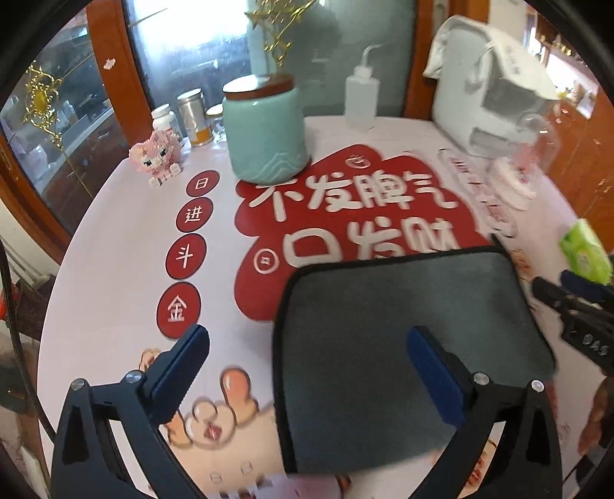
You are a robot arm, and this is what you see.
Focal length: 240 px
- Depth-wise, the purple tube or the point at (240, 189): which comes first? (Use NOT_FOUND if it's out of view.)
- NOT_FOUND
- Who is nearer to the camera, the table at (127, 230) or the point at (212, 73)? (Use NOT_FOUND if it's out of view.)
- the table at (127, 230)
- Where in the image do you see the pink toy, and how far from the camera (in meters)? (Use NOT_FOUND if it's out of view.)
- (157, 157), 0.300 meters
- Answer this for the image: the teal jar closer to the camera than the point at (246, 209)? (Use NOT_FOUND if it's out of view.)
- yes
